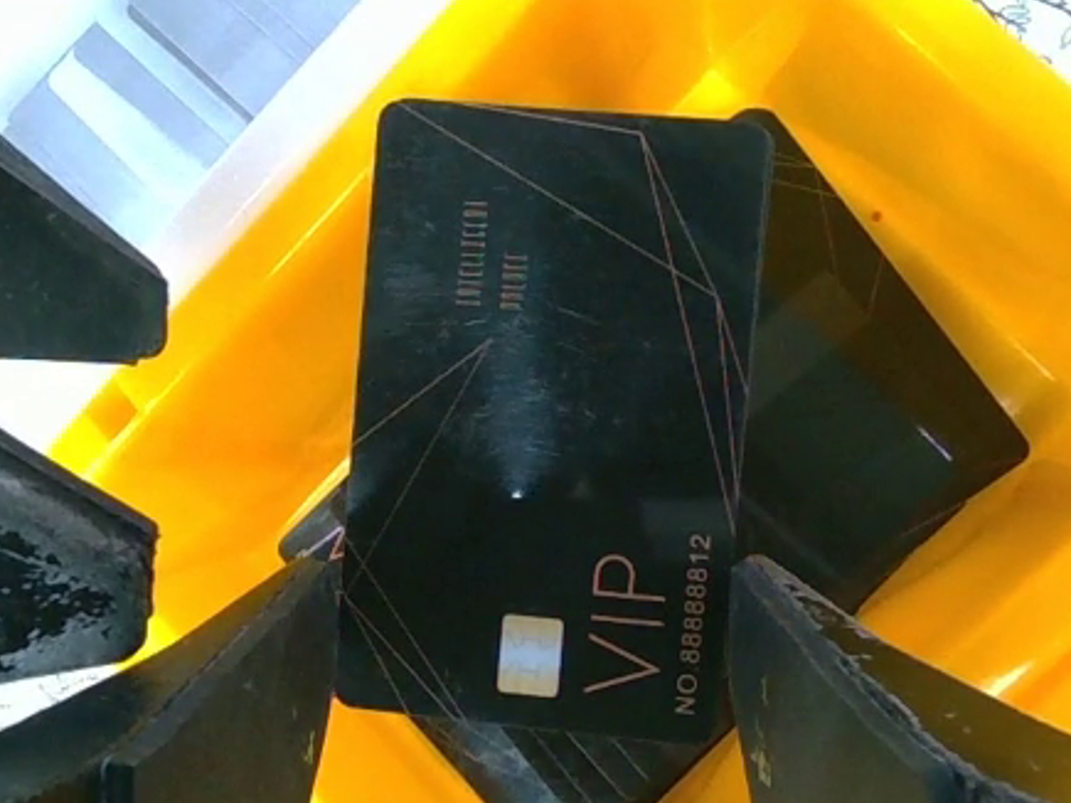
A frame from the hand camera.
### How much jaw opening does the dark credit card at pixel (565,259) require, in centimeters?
5.3

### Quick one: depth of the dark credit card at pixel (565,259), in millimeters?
146

